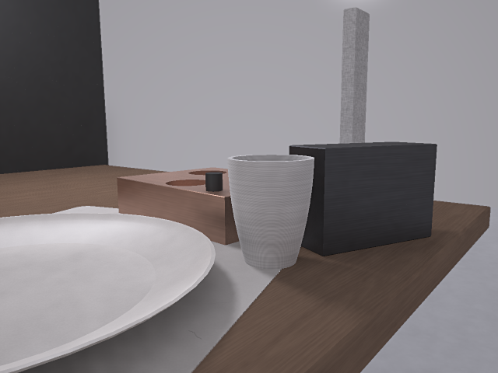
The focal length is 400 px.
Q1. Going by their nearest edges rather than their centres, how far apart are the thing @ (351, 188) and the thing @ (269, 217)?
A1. about 0.008 m

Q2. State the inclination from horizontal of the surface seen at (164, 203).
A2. about 90°

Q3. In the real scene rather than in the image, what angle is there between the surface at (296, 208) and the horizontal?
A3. about 82°

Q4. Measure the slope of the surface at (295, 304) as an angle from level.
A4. about 0°

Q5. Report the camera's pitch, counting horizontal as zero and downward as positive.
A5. about 9°

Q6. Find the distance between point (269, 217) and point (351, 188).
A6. about 0.083 m

